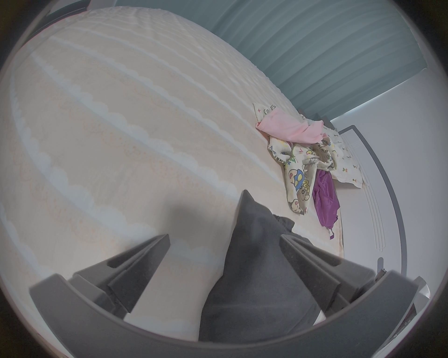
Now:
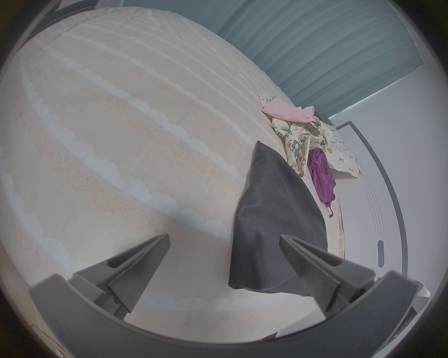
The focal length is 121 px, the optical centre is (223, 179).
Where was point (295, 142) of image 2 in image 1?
[298, 173]
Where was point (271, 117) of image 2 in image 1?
[269, 136]
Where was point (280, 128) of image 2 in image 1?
[279, 152]
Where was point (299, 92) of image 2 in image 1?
[301, 92]
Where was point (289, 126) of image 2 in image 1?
[291, 148]
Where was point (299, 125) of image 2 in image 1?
[305, 146]
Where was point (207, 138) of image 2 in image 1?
[157, 216]
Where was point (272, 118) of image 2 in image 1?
[270, 138]
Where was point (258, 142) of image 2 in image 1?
[244, 194]
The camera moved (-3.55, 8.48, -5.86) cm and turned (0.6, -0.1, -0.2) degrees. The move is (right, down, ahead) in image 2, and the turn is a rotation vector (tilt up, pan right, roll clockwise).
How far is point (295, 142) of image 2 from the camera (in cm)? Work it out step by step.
In image 1: (298, 173)
Lens distortion: too large to triangulate
Estimated depth ≈ 27.9 cm
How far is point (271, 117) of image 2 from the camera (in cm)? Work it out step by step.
In image 1: (269, 136)
Lens distortion: too large to triangulate
Estimated depth ≈ 31.1 cm
